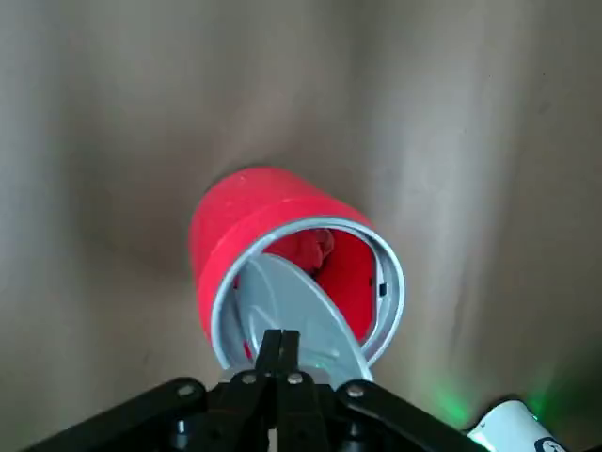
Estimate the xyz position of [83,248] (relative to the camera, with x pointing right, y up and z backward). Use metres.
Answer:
(-0.257, -0.020, -0.425)

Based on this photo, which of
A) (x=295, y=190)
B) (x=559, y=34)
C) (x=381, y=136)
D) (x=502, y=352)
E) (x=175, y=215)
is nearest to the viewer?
(x=295, y=190)

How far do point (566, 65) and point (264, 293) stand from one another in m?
0.615

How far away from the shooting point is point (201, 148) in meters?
0.434

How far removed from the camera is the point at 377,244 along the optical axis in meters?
0.306

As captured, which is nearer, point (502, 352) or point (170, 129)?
point (170, 129)

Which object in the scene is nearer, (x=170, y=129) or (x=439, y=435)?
(x=439, y=435)

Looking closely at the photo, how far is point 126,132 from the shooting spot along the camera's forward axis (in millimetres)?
404

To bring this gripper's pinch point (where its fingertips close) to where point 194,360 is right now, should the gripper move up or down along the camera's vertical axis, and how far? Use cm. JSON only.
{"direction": "down", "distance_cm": 13.2}

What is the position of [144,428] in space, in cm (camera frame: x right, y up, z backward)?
(-4.0, -5.0, -9.1)

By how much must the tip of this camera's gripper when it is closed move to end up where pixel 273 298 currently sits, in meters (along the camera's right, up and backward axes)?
(-0.012, 0.004, -0.099)

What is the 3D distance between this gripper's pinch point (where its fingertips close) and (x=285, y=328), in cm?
8.5

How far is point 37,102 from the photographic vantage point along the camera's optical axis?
370 millimetres

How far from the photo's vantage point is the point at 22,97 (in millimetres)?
365

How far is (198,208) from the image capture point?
1.465ft

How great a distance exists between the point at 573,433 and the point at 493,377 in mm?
385

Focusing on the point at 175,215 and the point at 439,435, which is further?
the point at 175,215

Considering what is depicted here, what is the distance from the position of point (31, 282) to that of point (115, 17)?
0.307 meters

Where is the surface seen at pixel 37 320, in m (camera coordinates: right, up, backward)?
(-0.318, -0.107, -0.432)

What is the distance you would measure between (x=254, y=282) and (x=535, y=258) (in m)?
0.616

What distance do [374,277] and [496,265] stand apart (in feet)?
1.353

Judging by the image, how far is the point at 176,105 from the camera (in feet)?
1.351

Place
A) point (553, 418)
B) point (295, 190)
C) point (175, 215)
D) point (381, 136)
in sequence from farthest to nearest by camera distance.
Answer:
1. point (553, 418)
2. point (381, 136)
3. point (175, 215)
4. point (295, 190)

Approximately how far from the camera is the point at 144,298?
1.528 ft

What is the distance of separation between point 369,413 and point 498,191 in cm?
59.9

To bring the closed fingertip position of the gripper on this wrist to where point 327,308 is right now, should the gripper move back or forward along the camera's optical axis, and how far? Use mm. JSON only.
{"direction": "forward", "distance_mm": 52}

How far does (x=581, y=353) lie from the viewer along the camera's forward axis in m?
0.815
